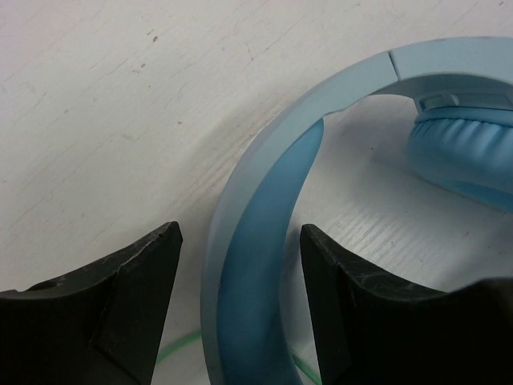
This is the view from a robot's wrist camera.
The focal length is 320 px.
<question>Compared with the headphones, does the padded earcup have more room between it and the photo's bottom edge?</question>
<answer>No.</answer>
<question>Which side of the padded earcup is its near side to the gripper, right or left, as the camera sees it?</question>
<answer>Left.</answer>
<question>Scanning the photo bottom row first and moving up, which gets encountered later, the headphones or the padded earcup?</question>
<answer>The headphones.</answer>
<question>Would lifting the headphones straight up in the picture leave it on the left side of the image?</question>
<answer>No.</answer>
